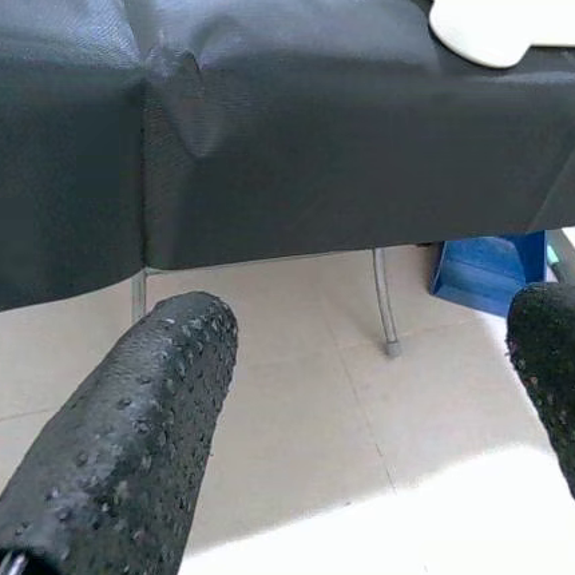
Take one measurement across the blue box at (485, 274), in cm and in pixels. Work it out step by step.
Actual span ≈ 22.2 cm
Edge pixels: (435, 274), (544, 274)
Apparent span = 544 - 435 = 109 px
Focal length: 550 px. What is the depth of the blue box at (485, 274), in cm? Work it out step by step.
Depth = focal length * actual span / apparent span = 550 * 22.2 / 109 = 112.0 cm
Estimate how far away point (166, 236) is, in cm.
29.0
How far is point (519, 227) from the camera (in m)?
0.39
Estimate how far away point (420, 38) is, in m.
0.29
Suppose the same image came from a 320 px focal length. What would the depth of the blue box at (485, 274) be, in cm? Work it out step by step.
Depth = focal length * actual span / apparent span = 320 * 22.2 / 109 = 65.2 cm
